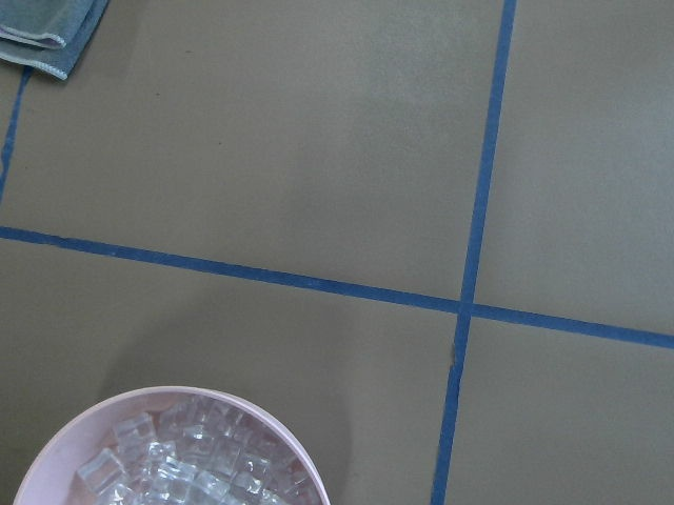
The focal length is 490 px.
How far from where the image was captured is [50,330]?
1.318ft

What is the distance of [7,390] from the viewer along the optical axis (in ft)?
1.308

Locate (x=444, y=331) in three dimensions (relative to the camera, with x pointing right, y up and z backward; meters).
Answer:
(0.084, -0.064, -0.382)

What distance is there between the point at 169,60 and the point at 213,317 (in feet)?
0.738

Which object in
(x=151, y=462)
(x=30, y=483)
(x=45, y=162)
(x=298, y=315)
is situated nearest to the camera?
(x=30, y=483)

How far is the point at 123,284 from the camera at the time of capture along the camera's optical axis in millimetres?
402

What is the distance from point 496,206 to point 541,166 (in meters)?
0.049

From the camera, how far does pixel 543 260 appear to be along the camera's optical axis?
1.256 ft

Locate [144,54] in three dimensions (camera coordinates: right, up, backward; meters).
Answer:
(-0.168, 0.171, -0.423)

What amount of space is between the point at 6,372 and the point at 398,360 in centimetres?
32.2

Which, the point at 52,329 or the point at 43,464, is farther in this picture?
the point at 52,329

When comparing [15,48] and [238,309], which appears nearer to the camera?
[238,309]

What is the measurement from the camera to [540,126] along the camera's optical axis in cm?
39.4

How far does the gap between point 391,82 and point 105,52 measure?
25.1 cm

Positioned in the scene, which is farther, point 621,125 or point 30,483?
point 621,125

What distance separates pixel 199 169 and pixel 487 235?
0.242m

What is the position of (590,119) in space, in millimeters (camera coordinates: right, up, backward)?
(203, 106, -392)

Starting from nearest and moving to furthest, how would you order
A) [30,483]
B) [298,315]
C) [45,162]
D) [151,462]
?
[30,483], [151,462], [298,315], [45,162]

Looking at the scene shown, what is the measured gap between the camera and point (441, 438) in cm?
37.3

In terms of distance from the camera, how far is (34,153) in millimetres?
420

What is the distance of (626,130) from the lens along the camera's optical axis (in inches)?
15.34

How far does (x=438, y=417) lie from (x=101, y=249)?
0.305 m

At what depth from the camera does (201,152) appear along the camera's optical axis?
1.346 feet
